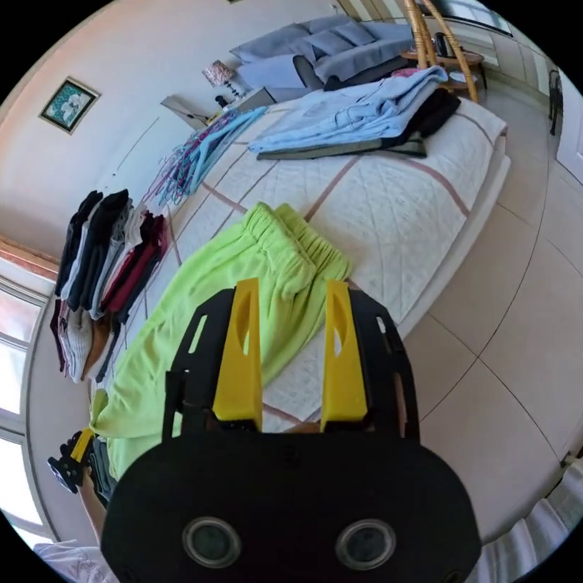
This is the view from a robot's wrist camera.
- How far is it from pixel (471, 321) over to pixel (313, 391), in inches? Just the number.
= 30.6
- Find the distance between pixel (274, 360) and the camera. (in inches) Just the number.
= 9.3
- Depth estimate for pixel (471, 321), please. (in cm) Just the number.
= 59.7
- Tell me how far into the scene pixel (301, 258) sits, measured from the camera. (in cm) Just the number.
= 21.8
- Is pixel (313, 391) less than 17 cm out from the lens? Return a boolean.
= False
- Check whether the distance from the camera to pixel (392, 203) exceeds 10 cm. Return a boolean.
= True
